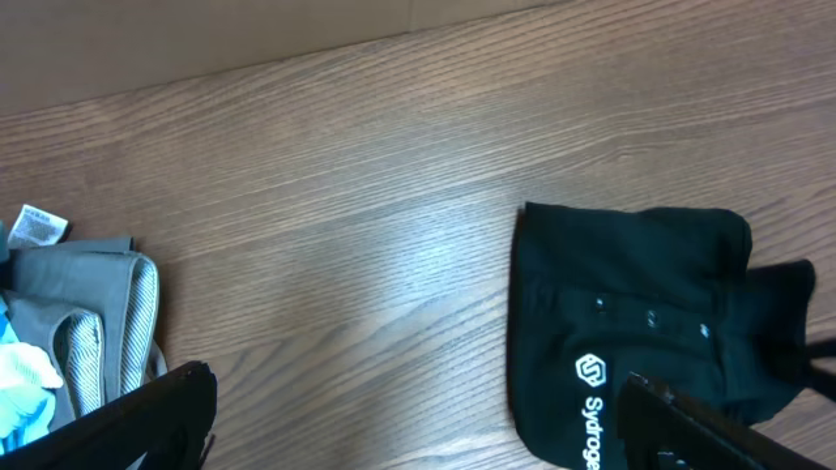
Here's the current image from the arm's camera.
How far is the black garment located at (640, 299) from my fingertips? Around 12.9 in to the black garment located at (640, 299).
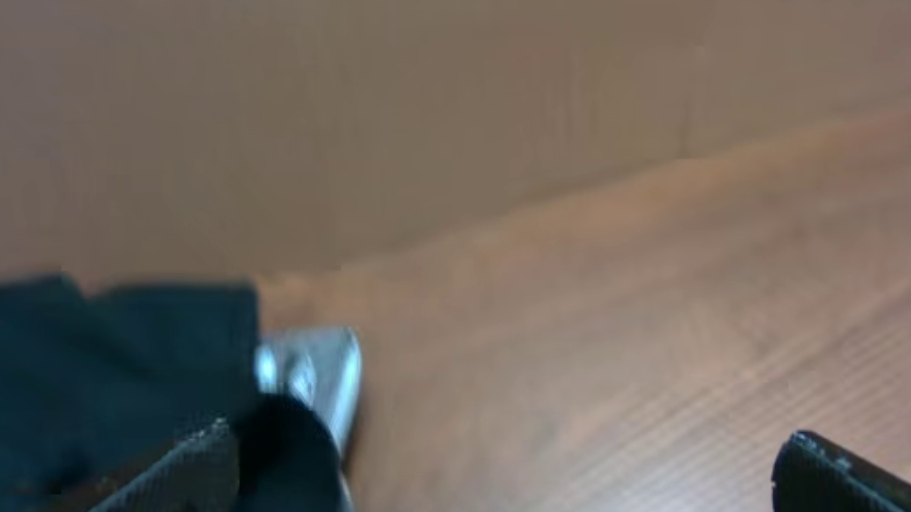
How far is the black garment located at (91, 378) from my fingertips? Around 11.8 in to the black garment located at (91, 378).
